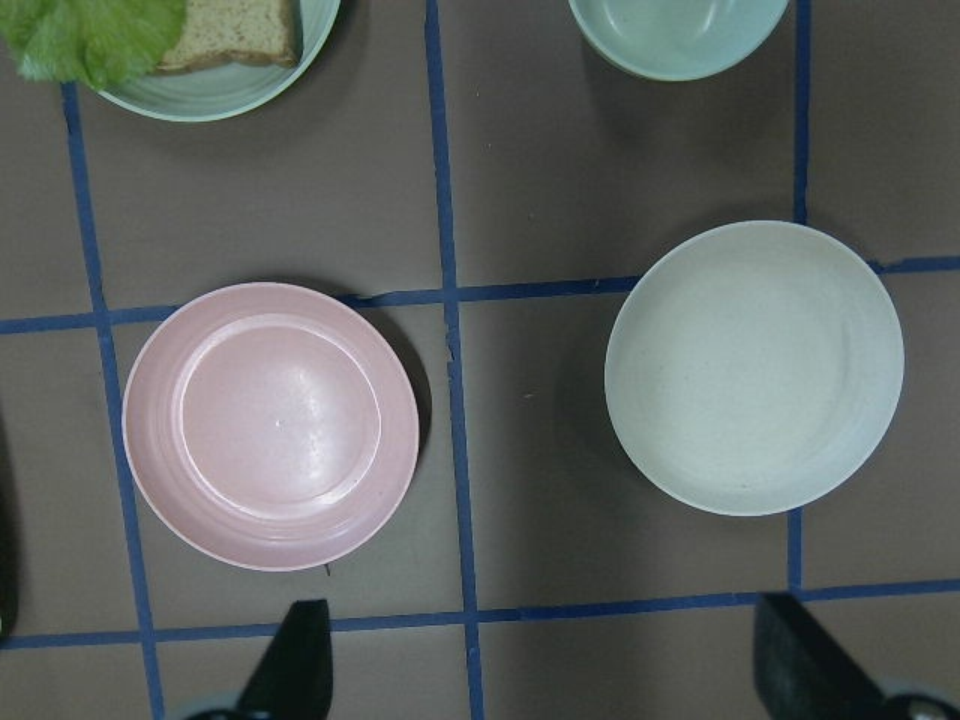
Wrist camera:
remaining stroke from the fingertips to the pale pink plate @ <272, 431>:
13.4 in
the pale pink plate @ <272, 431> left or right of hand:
left
